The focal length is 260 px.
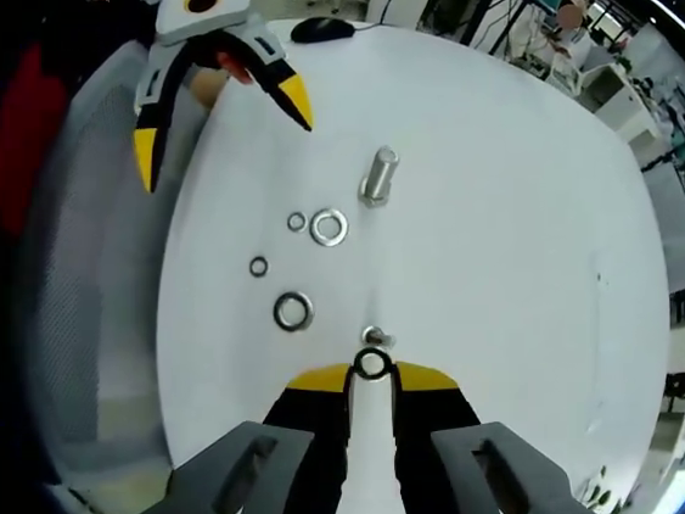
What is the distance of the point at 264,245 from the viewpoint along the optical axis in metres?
0.232

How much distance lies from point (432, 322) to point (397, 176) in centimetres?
15.3

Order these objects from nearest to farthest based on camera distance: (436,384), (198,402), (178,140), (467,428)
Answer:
(467,428) < (436,384) < (198,402) < (178,140)

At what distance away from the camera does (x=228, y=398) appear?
0.196 metres

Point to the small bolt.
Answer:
[375,337]

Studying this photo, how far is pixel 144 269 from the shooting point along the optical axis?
219mm

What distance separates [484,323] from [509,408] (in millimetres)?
112

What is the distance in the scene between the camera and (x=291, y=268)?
22.9 centimetres

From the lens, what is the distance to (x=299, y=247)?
0.767 ft

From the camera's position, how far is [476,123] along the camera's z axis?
0.291 m

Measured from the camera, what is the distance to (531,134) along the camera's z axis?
303 mm

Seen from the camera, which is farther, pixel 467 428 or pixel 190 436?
pixel 190 436

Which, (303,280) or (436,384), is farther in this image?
(303,280)

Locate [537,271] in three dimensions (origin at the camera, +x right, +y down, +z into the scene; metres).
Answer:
(0.233, 0.018, 0.246)

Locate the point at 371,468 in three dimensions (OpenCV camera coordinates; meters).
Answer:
(0.023, 0.205, 0.187)

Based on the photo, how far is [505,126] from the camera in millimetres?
299

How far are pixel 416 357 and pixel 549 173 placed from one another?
0.339 metres

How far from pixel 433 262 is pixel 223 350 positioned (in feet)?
0.707
